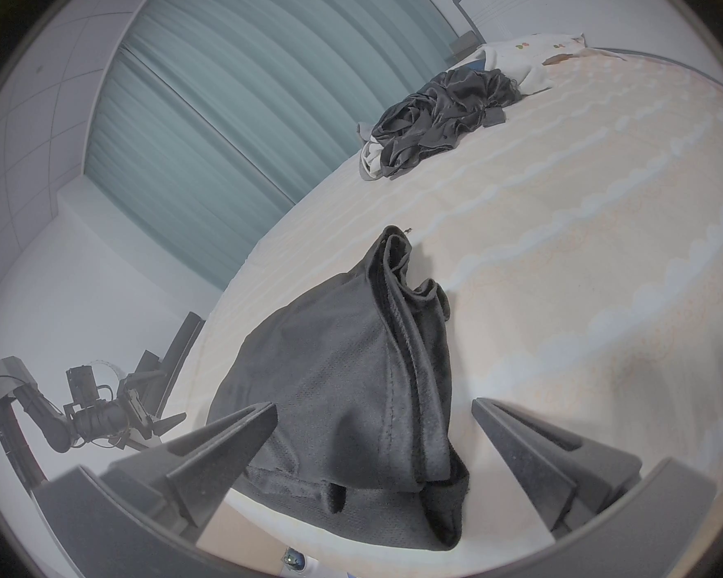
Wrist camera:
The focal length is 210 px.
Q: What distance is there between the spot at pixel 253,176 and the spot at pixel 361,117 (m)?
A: 0.96
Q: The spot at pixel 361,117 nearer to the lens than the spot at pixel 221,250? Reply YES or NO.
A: YES
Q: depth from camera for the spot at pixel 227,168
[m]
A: 1.45
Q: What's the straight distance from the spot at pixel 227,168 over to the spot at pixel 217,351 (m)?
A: 1.67
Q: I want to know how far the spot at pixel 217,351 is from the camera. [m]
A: 0.49
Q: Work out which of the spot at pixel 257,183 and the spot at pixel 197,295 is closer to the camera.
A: spot at pixel 257,183
